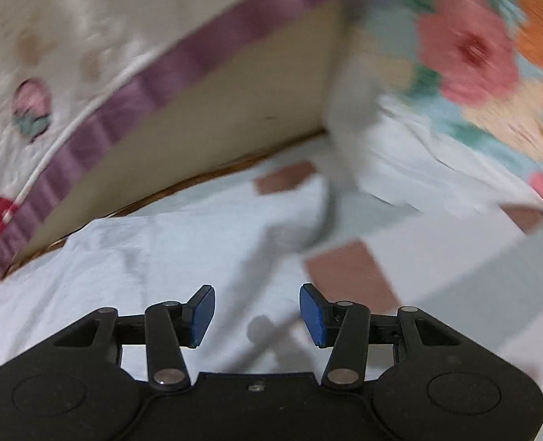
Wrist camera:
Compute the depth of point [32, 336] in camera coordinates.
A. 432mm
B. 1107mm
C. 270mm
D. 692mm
C
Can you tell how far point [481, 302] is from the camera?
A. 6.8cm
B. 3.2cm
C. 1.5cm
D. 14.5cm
D
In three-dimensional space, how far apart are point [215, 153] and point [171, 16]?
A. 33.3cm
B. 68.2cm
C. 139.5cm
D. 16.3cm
D
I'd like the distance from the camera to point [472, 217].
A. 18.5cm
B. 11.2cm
A
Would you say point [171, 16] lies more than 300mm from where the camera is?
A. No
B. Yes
A
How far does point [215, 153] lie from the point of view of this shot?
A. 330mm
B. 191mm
A
